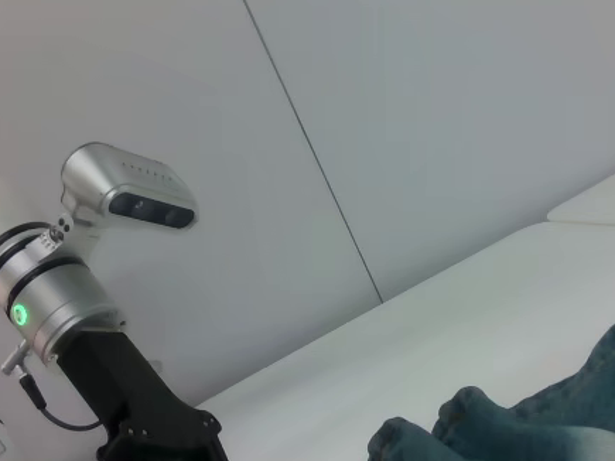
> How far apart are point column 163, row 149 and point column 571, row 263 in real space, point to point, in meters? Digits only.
0.407
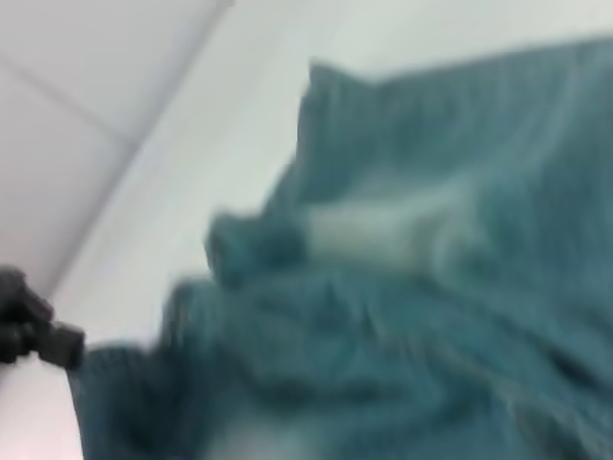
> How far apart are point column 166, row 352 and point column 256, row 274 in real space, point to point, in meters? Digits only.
0.075
